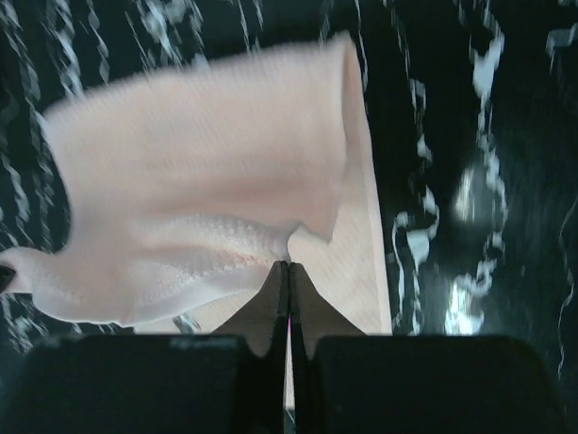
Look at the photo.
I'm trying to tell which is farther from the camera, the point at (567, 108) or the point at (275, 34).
the point at (275, 34)
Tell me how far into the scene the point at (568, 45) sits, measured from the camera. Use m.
0.190 m
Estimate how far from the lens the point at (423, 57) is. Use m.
0.216 m
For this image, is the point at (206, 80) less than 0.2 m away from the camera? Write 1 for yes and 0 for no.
0
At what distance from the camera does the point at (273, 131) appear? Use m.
0.223 m
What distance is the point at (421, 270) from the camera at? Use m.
0.241 m
